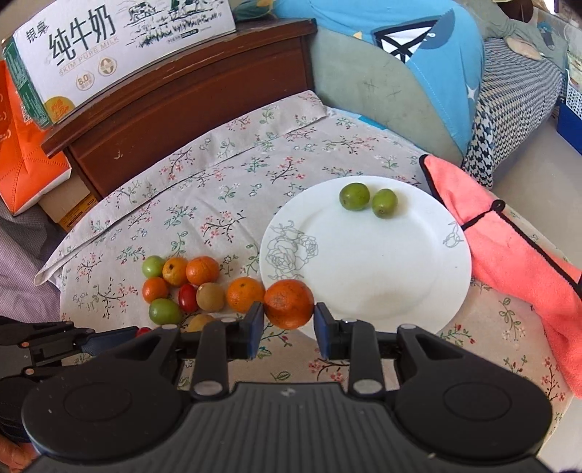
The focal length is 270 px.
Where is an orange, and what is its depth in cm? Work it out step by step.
Position in the image: (288, 303)
Edge pixels: (289, 279), (289, 329)
Size in pixels = 329 - 279 = 50 px
Physical size ~ 2.7 cm
Depth = focal length * physical size / size in pixels = 270 * 2.7 / 50 = 14.6 cm
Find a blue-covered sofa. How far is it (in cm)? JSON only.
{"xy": [418, 65], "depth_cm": 27.5}
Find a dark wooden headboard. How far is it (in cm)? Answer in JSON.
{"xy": [182, 105], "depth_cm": 36.3}
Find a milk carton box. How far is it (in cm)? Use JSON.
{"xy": [108, 47], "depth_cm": 26.1}
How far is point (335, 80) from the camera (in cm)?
43.6
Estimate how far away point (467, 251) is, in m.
0.22
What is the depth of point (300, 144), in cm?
40.4
